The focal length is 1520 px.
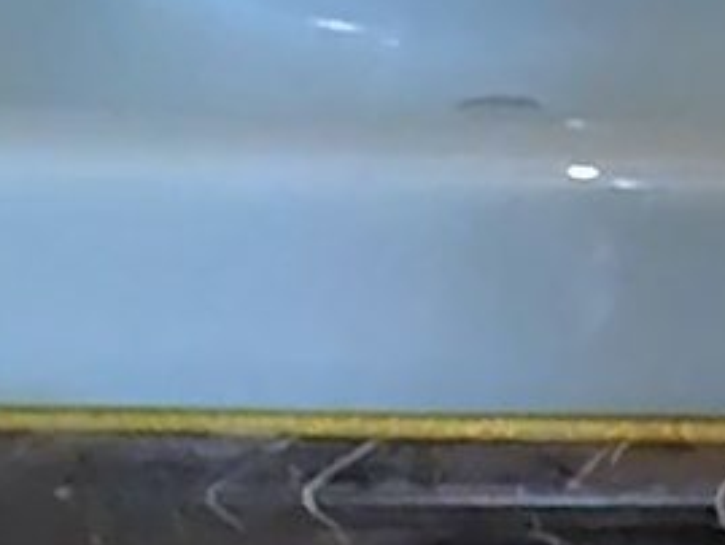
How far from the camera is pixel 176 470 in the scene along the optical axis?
480 mm

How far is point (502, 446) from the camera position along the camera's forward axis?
1.541 feet

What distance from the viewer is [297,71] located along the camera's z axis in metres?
0.706

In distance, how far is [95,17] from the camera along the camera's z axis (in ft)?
2.255

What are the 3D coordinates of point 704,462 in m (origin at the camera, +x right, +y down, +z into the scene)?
(0.104, 0.058, 0.459)

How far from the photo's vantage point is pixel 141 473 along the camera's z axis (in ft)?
1.584

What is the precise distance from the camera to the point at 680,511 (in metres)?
0.451

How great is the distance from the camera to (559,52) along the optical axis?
2.239 feet

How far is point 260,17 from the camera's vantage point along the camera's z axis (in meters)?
0.703

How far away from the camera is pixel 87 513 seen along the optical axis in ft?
1.592

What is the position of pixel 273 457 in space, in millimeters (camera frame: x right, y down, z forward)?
(-26, 56, 480)
